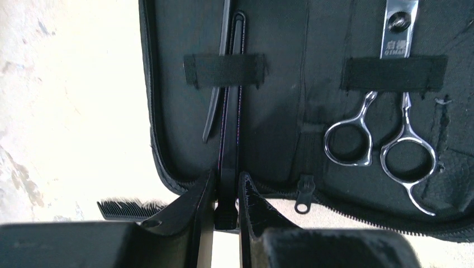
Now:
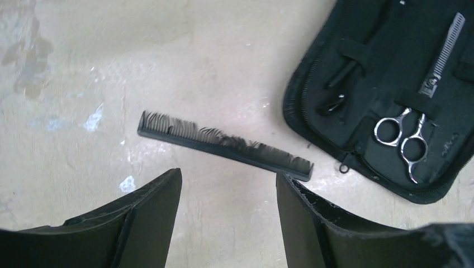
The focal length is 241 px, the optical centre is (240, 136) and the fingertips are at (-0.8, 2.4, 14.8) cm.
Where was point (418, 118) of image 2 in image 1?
[399, 100]
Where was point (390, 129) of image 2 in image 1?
[353, 135]
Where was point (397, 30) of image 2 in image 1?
out of view
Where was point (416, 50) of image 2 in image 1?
out of view
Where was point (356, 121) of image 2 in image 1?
[290, 146]
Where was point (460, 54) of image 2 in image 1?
out of view
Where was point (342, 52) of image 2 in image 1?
[197, 81]
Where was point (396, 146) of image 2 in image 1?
[372, 163]
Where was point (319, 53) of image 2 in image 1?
[162, 105]
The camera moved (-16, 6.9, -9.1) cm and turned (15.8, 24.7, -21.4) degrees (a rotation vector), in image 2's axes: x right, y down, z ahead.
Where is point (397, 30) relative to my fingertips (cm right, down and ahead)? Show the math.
Same point in image 1: out of view, so can't triangulate
Depth ≈ 22.6 cm
Right of the camera ≈ 14.9 cm
Down from the camera ≈ -10.1 cm
Offset = (right, down, depth) − fingertips = (14.9, -10.1, 22.6) − (-0.8, 2.4, 14.8) = (15.7, -12.5, 7.8) cm
Would closing now pinch that exact spot? no
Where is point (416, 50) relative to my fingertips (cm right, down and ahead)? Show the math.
Same point in image 1: out of view, so can't triangulate
Depth ≈ 22.8 cm
Right of the camera ≈ 16.9 cm
Down from the camera ≈ -8.2 cm
Offset = (right, down, depth) − fingertips = (16.9, -8.2, 22.8) − (-0.8, 2.4, 14.8) = (17.7, -10.6, 8.0) cm
Would closing now pinch that exact spot? no
